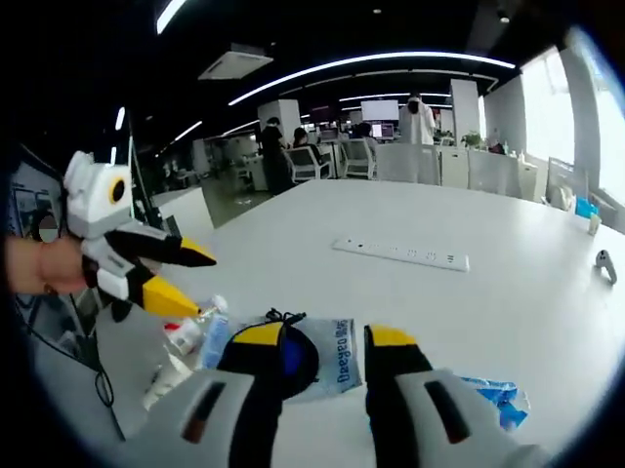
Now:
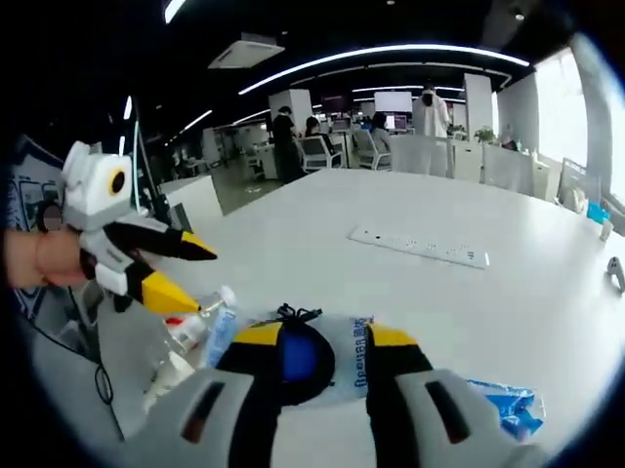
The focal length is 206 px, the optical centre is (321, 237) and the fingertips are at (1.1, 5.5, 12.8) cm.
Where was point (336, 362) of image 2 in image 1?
[320, 360]
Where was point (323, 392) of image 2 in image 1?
[309, 388]
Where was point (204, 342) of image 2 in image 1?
[200, 347]
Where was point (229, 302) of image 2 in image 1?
[222, 309]
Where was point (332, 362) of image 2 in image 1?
[316, 360]
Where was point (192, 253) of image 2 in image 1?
[192, 259]
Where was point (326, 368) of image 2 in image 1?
[310, 365]
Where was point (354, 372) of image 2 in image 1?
[337, 369]
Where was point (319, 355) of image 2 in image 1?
[304, 354]
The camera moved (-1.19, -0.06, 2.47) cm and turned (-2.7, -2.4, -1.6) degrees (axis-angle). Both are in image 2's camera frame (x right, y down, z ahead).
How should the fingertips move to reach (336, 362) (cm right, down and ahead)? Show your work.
In image 1: (320, 360)
Lens distortion: large, but it has little effect on this depth
Corrected for the turn = (320, 360) rotated by (2.7, 2.4, 1.6) degrees = (325, 347)
Shift in y = 347 - 362 = -15 px
Pixels from centre = 347 - 237 = 110 px
Depth = (focal length × move down - pixels from centre × move ahead) / shift = (206 × (-0.06) - 110 × 2.47) / (-15) = (-12.36 - 271.7) / (-15) = -284.06 / (-15) = 18.9 cm
Right of the camera ≈ 1.7 cm
Down from the camera ≈ 13.4 cm
Offset = (right, down, depth) - fingertips = (1.7, 13.4, 18.9) - (1.1, 5.5, 12.8) = (0.6, 7.9, 6.1) cm
Between the fingers? no
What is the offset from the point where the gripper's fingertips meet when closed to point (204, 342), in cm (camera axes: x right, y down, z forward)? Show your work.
In image 1: (200, 347)
Lens distortion: too large to triangulate
Estimated depth ≈ 21.8 cm
Right of the camera ≈ -15.8 cm
Down from the camera ≈ 14.3 cm
Offset = (right, down, depth) - fingertips = (-15.8, 14.3, 21.8) - (1.1, 5.5, 12.8) = (-16.9, 8.8, 9.0) cm
Between the fingers? no
